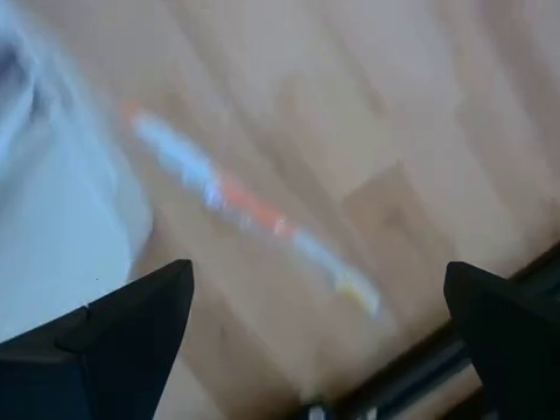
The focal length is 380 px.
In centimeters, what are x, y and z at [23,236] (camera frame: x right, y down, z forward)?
(-14.2, 1.5, 21.1)

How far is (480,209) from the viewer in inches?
9.52

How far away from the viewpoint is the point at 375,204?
9.19 inches

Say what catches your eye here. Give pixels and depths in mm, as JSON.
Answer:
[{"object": "loose toothbrush", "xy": [250, 215], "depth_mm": 225}]

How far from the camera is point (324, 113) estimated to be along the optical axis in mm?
224

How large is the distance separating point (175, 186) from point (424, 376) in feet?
0.636

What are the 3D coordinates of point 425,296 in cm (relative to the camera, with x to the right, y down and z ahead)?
(9.5, 5.7, 24.4)

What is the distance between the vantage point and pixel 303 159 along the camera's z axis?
22.6 centimetres

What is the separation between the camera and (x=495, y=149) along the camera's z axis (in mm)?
238

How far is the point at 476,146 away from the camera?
23.7 centimetres

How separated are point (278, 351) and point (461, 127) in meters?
0.181

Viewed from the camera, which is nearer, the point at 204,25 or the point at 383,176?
the point at 204,25

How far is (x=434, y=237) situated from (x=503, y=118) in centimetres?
8.7

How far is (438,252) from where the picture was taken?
0.242 m

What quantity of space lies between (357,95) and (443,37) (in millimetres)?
64

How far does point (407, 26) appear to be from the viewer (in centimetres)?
22.4
